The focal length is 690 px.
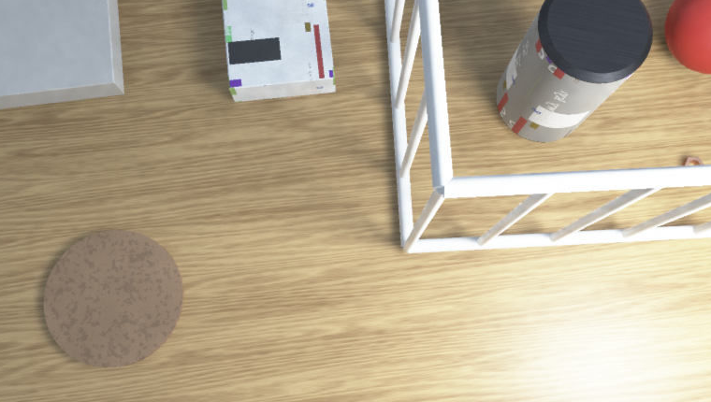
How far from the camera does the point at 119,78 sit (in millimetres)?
496

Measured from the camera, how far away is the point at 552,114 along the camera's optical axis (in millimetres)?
442

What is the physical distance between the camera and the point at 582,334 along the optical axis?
0.472m

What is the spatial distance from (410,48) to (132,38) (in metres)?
0.231

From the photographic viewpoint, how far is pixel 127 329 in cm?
46.5

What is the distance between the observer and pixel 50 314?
0.467 m

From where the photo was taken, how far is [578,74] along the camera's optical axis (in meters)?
0.384

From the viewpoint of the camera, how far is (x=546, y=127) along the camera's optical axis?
465 mm

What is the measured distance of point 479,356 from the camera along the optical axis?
468 mm

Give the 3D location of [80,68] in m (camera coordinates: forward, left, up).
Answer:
(0.483, 0.190, 0.092)

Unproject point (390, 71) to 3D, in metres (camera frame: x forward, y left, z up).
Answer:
(0.502, -0.026, 0.094)

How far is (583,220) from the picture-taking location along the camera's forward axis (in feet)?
1.337

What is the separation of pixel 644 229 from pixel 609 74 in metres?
0.116

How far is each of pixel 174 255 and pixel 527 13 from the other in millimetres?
315

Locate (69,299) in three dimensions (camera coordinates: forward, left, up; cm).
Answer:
(46.9, 19.2, -6.7)
